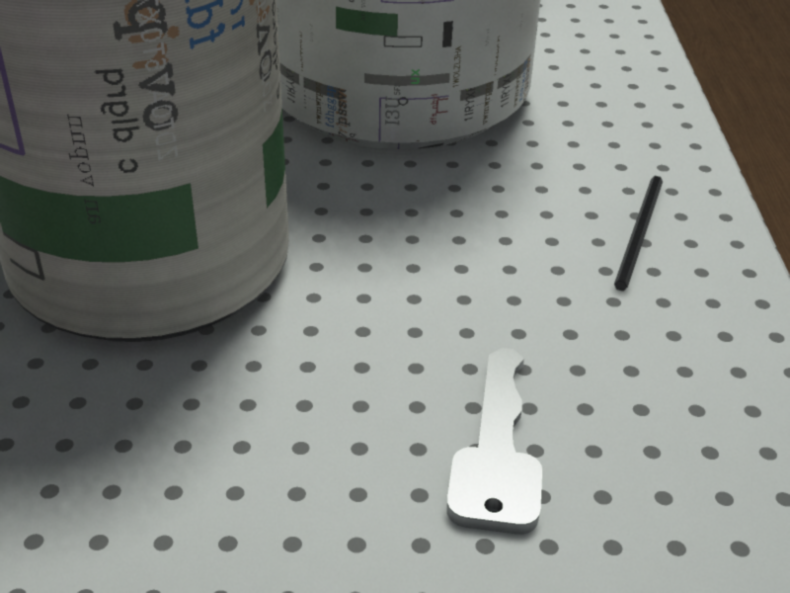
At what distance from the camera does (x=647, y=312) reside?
0.271 meters

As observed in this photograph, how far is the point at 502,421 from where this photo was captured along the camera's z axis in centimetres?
23.6

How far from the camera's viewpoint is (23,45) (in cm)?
20.5

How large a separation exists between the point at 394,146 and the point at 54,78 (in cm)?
13.6

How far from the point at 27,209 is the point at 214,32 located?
59 mm

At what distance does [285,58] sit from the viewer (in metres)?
0.322

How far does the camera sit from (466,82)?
1.030ft

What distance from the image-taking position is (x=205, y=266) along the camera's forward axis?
0.247 metres

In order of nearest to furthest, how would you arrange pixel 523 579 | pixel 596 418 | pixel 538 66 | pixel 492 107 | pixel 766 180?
pixel 523 579
pixel 596 418
pixel 492 107
pixel 538 66
pixel 766 180

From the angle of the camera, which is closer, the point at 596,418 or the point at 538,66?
the point at 596,418

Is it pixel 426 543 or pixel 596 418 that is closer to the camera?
pixel 426 543

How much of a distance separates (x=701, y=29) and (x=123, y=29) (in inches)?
93.19

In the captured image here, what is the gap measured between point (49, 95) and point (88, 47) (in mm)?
14

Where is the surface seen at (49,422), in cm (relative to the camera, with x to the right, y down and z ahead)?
(-7.8, 2.8, 23.7)

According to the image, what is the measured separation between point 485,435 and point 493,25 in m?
0.132

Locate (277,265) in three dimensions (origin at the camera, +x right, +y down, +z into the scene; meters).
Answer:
(-0.030, -0.008, 0.271)

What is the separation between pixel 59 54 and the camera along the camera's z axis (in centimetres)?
20.5

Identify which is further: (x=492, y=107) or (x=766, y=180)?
(x=766, y=180)

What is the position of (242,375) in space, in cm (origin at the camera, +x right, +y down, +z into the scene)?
(-3.6, 1.9, 25.1)

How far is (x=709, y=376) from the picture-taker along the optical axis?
25.4cm

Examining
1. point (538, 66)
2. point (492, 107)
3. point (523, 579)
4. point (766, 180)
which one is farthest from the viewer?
point (766, 180)

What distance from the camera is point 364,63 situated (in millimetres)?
306
